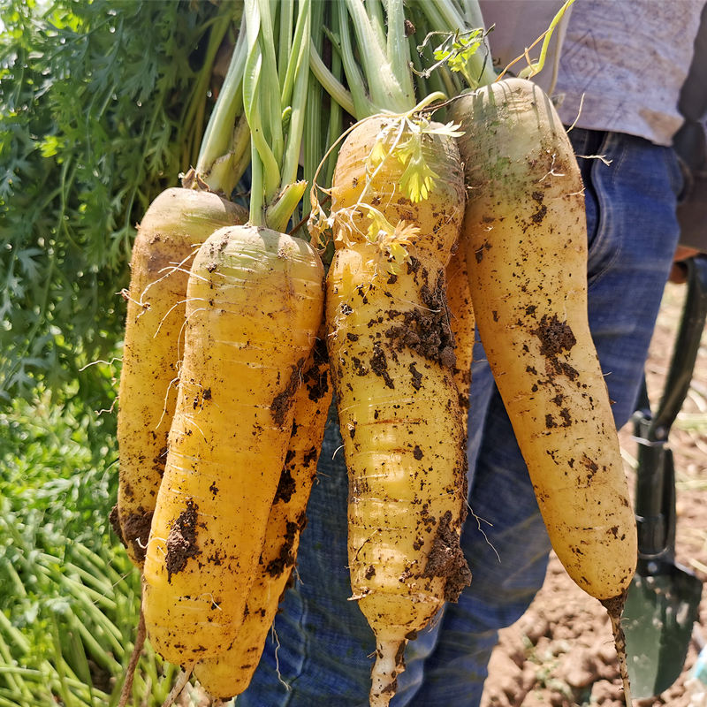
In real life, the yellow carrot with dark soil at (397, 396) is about 237 mm long.
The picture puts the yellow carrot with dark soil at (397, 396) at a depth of 335 mm.
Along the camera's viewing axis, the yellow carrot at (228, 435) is 347 mm out.
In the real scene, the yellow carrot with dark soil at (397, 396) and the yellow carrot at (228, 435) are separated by 75 mm, point to point.
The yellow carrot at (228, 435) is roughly 48 mm across.
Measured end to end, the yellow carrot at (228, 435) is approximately 187 mm.
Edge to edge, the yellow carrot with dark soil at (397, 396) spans 48 mm.
